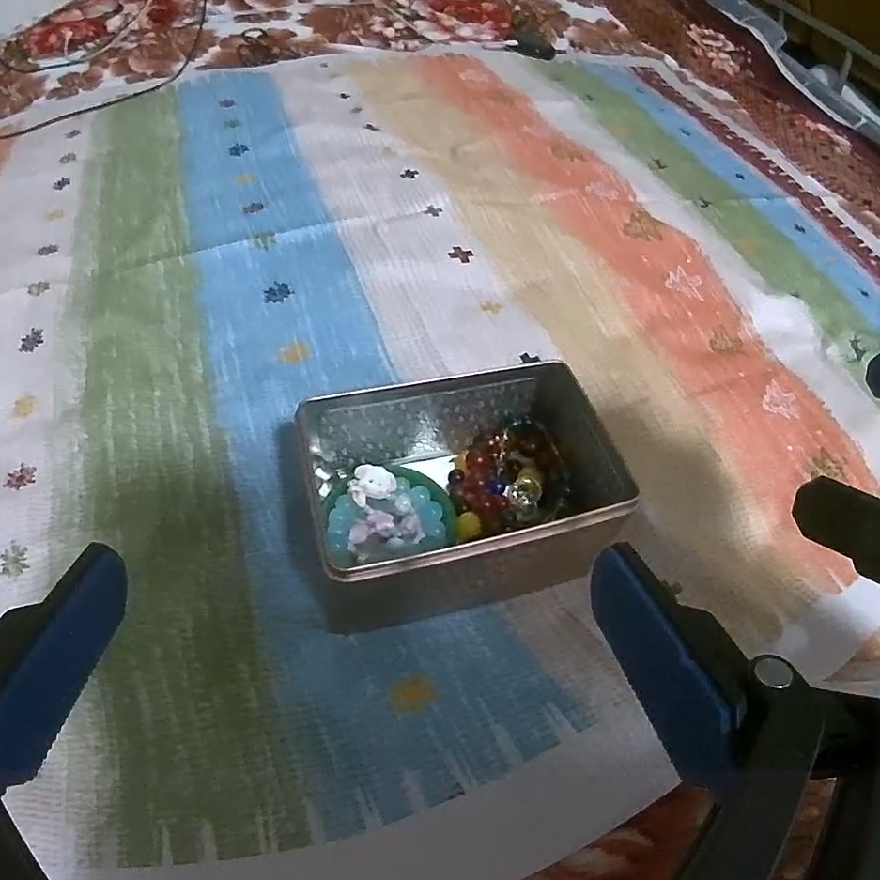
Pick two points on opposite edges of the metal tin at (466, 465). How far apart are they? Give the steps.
Physical size: about 10.9 cm
Edge pixels: (452, 377), (488, 601)
Size in pixels = sqrt((488 - 452)^2 + (601 - 377)^2) = 227 px
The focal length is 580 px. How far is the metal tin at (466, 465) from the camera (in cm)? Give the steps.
Depth = focal length * physical size / size in pixels = 580 * 10.9 / 227 = 27.9 cm
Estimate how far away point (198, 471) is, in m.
0.304
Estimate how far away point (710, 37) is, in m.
0.839
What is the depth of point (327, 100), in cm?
61.3
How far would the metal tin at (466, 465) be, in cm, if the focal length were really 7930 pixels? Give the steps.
Depth = focal length * physical size / size in pixels = 7930 * 10.9 / 227 = 380.8 cm
